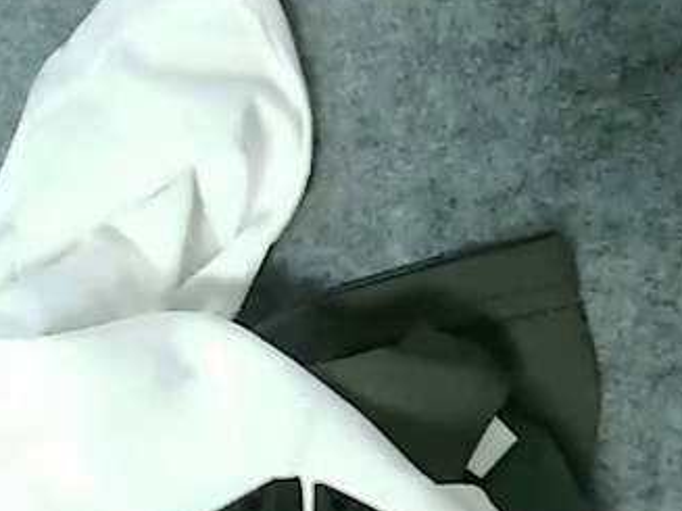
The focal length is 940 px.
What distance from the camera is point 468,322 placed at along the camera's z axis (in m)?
0.231

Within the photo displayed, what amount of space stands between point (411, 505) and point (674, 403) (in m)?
0.080

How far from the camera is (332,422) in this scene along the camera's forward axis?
0.205 meters

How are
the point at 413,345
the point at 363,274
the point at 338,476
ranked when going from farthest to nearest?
the point at 363,274, the point at 413,345, the point at 338,476

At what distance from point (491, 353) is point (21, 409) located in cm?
11.1

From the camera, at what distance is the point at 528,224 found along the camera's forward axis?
0.777 ft

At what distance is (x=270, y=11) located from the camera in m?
0.238

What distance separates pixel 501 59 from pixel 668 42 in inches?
1.54

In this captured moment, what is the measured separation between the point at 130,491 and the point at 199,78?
10.0 centimetres

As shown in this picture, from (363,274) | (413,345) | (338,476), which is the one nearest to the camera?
(338,476)

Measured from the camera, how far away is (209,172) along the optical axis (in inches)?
9.31

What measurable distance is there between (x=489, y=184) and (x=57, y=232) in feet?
0.356

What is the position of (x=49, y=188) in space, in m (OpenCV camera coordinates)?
(-0.072, -0.016, 0.237)

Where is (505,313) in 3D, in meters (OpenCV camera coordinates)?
(0.041, 0.014, 0.231)

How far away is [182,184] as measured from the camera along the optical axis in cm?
23.9

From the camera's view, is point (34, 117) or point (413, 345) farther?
point (34, 117)

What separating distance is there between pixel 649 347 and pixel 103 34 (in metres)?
0.156

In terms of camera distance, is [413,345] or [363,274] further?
[363,274]

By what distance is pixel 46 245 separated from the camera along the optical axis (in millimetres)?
237

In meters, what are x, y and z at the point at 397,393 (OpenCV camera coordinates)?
(0.013, 0.031, 0.212)

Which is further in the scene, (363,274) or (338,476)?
(363,274)

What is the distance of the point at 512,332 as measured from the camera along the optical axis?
0.230m

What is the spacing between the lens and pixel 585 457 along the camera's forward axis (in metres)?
0.232
